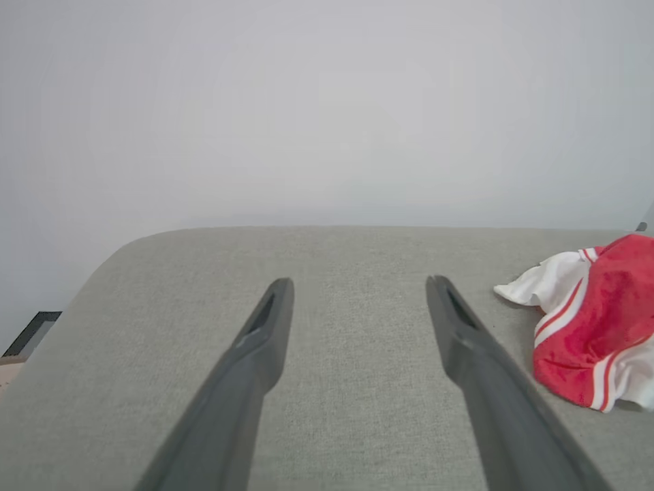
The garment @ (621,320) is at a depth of 24.1 centimetres.
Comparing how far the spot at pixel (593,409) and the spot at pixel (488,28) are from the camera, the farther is the spot at pixel (488,28).
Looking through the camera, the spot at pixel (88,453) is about 25.3 centimetres away.
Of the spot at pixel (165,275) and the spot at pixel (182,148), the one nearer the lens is the spot at pixel (165,275).
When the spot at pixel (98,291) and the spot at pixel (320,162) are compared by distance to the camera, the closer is the spot at pixel (98,291).
